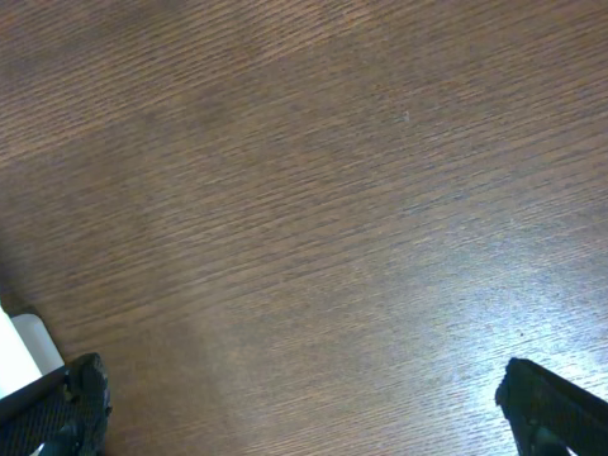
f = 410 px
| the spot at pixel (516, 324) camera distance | 21.4 cm. |
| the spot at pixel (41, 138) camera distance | 20.0 cm. |
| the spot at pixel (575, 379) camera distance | 22.0 cm. |
